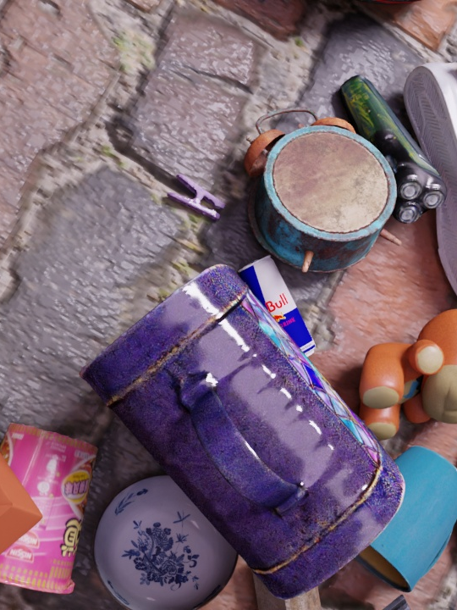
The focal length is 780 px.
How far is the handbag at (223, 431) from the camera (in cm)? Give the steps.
Opposite edges: (147, 313), (356, 556)
Actual span: about 23.0 cm
Apparent span = sqrt((356 - 147)^2 + (556 - 313)^2) = 321 px
Depth = focal length * actual span / apparent span = 780 * 23.0 / 321 = 55.9 cm
